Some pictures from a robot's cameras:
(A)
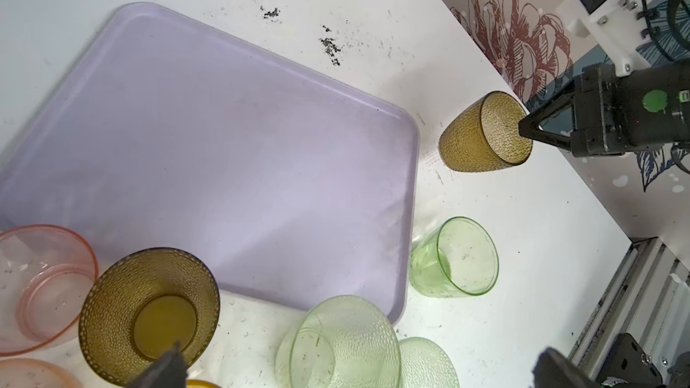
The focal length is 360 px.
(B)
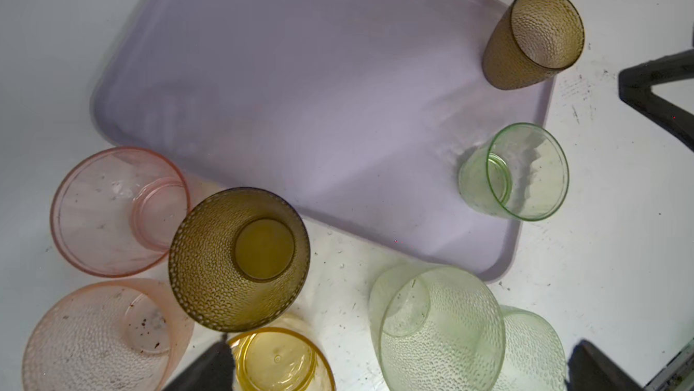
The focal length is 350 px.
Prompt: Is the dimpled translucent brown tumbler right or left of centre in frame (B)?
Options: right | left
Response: right

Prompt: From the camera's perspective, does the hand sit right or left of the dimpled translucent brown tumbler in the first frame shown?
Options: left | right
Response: left

